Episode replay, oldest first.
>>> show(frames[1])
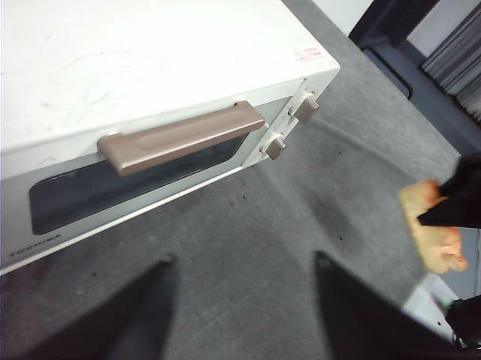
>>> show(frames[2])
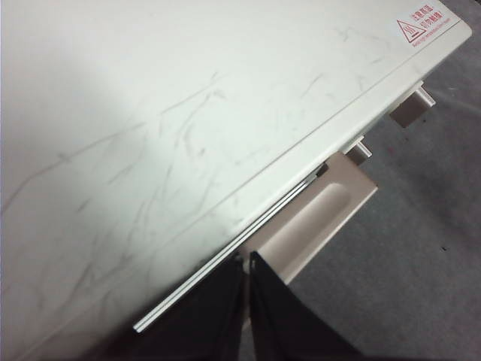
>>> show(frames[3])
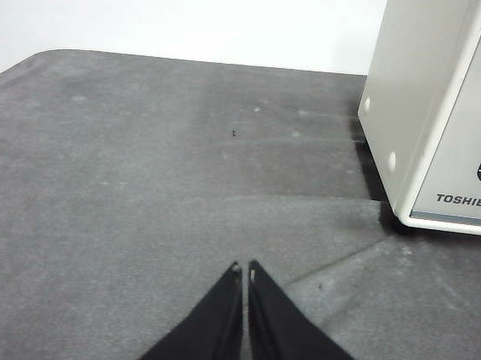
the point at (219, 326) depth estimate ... 82 mm.
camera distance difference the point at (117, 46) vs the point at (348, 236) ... 364 mm.
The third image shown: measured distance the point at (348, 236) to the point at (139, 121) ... 283 mm.
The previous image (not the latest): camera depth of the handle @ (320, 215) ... 151 mm.
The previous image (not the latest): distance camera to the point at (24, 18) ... 140 mm.
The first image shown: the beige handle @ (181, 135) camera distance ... 248 mm.
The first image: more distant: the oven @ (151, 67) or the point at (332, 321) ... The oven @ (151, 67).
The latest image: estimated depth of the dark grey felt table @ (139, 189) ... 341 mm.
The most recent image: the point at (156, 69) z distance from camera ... 622 mm.
